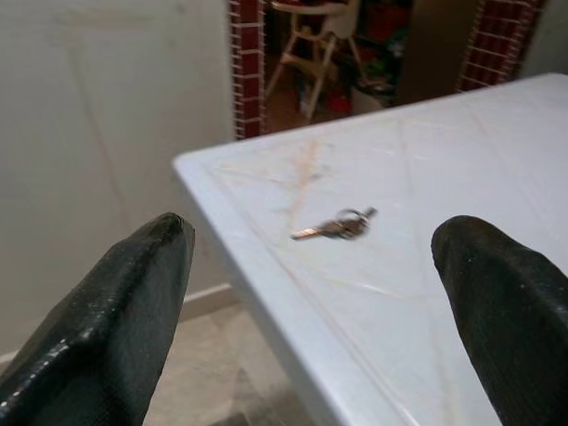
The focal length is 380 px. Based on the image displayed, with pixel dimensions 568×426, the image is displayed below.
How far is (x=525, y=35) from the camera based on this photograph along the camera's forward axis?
3.711 ft

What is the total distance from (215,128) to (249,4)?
269 mm

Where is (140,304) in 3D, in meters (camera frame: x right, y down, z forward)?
(-0.026, 0.017, 0.069)

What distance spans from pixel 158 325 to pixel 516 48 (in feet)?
4.588

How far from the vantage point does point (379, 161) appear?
430 millimetres

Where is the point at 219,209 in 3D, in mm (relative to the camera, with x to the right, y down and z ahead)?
(-60, -3, 348)

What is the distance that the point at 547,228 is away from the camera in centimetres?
33.6

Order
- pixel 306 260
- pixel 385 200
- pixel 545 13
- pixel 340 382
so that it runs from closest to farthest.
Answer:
pixel 340 382 → pixel 306 260 → pixel 385 200 → pixel 545 13

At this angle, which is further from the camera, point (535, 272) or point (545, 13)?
point (545, 13)

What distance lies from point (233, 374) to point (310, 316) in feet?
2.664

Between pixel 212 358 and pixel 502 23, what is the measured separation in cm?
131.3

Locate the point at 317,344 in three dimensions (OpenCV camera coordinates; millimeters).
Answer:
(21, 81, 233)

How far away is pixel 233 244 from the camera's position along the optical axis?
30.8 cm

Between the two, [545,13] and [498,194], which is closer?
[498,194]

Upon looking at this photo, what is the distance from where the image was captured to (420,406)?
20.4cm

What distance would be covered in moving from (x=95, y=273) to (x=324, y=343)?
0.189 meters

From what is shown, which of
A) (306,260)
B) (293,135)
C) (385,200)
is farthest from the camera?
(293,135)

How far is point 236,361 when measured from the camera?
3.275ft

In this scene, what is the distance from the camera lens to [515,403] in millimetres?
71

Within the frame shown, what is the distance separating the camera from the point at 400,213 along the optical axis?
34.7cm

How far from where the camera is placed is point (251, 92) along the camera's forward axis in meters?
0.828

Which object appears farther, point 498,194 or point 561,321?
point 498,194

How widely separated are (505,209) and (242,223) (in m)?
0.250
